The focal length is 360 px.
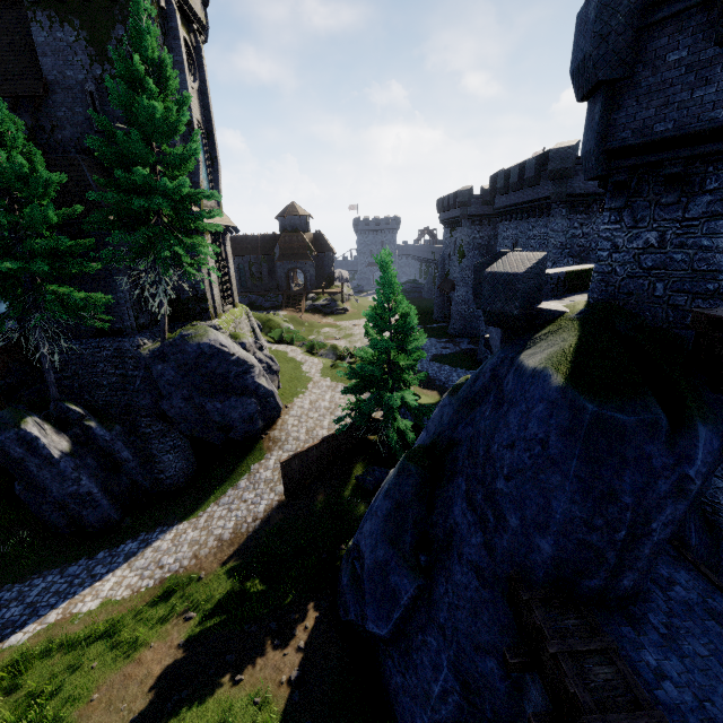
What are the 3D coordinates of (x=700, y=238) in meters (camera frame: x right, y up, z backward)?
(7.13, 2.57, -7.59)

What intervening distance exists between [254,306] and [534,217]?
41.1 m

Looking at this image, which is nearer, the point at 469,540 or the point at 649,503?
the point at 649,503

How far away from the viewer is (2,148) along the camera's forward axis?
520 inches

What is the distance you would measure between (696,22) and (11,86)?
88.1ft

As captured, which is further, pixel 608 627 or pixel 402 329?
pixel 402 329

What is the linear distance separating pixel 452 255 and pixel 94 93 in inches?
1561

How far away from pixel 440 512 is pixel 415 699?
4633 mm

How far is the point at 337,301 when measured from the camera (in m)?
59.0

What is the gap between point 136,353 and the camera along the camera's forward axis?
61.3 ft

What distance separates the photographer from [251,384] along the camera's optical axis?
19.4 metres

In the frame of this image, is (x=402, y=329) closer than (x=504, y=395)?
No

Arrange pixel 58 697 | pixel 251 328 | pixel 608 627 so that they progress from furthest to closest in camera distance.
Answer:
1. pixel 251 328
2. pixel 58 697
3. pixel 608 627

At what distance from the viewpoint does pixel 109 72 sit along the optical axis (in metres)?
17.9

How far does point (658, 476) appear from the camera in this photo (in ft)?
20.7

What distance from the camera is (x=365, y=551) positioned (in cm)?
1172

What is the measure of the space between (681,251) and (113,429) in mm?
22514

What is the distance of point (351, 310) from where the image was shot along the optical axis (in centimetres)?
6009

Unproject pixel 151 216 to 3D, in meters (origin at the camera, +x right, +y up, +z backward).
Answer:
(-9.21, 6.38, -15.89)

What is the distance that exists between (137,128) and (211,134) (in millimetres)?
11164

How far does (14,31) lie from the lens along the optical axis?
18641 millimetres

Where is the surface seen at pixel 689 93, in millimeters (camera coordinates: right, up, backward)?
(6316, 5163, -6957)

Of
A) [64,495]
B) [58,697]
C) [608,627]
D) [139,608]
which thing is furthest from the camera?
[64,495]
